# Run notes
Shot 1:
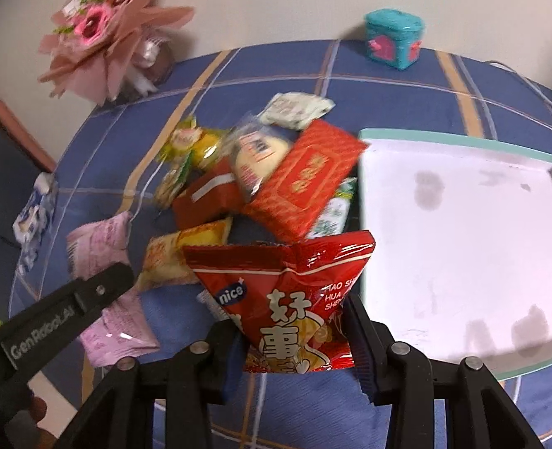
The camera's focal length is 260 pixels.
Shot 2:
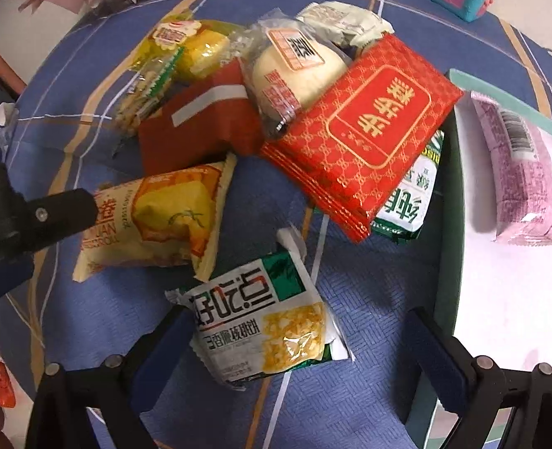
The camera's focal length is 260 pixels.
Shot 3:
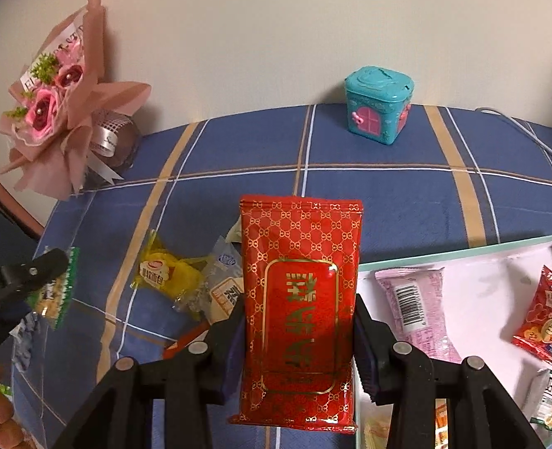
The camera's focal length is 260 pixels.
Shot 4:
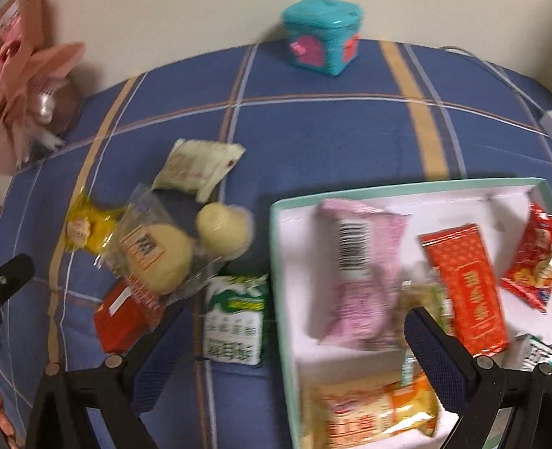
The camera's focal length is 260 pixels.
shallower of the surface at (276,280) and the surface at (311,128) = the surface at (276,280)
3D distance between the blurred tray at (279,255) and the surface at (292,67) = 9.8 inches
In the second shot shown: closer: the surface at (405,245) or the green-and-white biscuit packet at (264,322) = the green-and-white biscuit packet at (264,322)
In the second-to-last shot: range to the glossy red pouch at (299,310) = 3.9 inches
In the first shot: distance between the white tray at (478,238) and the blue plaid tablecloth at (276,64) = 15.3 inches
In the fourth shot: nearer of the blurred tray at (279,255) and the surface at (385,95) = the blurred tray at (279,255)
